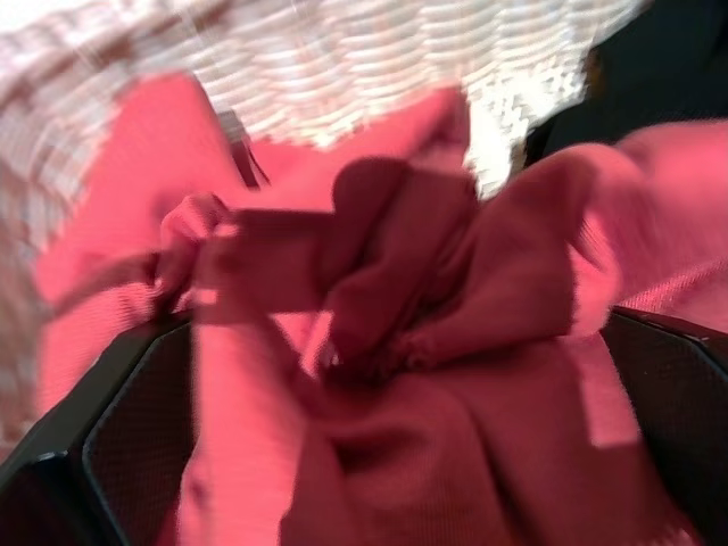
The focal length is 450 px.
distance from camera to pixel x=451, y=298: 10.3 cm
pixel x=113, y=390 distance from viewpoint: 7.1 cm
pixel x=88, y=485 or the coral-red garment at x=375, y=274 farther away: the coral-red garment at x=375, y=274
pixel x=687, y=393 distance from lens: 7.8 cm
